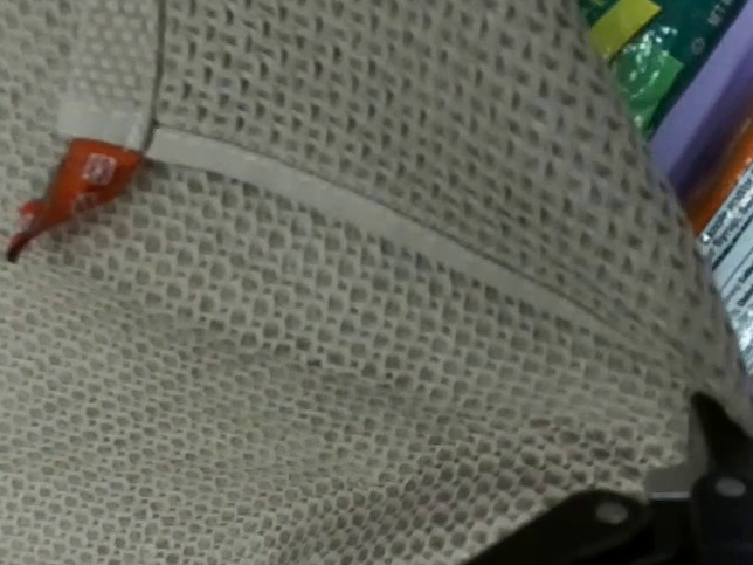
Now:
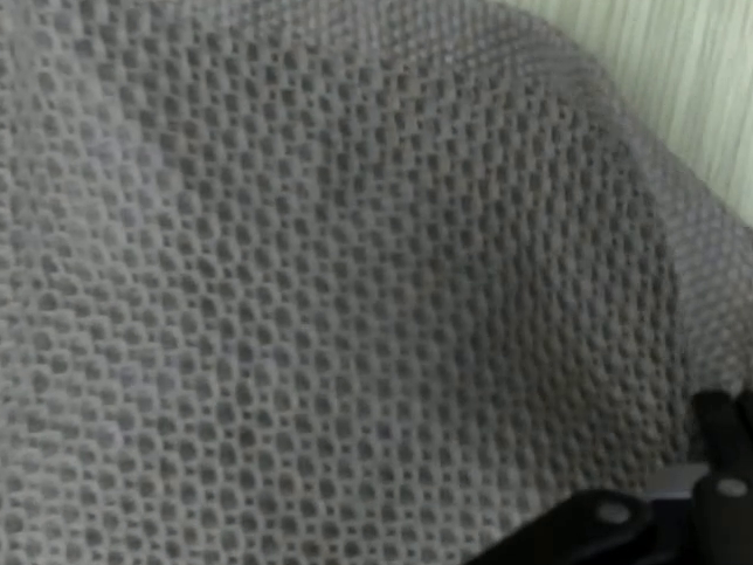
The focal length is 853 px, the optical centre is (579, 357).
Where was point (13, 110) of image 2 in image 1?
out of view
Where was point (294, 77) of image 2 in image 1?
out of view
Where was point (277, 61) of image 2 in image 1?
out of view
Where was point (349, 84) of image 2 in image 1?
out of view
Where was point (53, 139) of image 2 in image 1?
out of view
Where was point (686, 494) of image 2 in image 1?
on the gripper
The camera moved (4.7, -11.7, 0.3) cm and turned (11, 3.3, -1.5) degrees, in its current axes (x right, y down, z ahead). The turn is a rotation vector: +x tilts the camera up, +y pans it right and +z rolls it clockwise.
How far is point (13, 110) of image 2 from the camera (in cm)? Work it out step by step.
Same point in image 1: out of view, so can't triangulate
Depth by eye ~ 18.2 cm
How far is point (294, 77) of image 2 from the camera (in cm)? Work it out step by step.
Same point in image 1: out of view, so can't triangulate
Depth by eye ~ 18.2 cm
